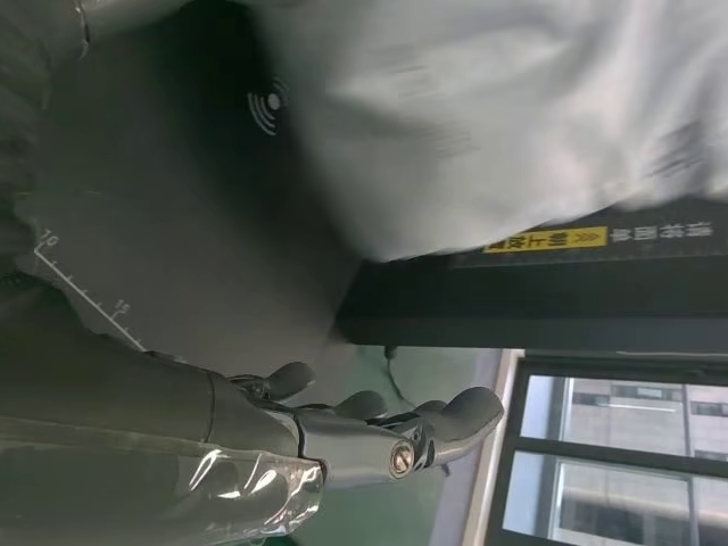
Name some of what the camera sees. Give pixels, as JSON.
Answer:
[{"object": "black plate", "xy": [196, 228]}, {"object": "blurred grey package", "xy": [479, 113]}]

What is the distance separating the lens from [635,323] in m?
0.297

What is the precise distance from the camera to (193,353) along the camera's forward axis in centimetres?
29.5

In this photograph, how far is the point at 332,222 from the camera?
41.8 cm

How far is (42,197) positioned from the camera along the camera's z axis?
22.8 centimetres

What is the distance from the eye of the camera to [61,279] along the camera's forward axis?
9.20 inches

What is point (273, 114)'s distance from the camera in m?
0.363

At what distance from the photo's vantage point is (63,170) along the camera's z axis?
23.6cm

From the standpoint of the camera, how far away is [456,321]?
353mm
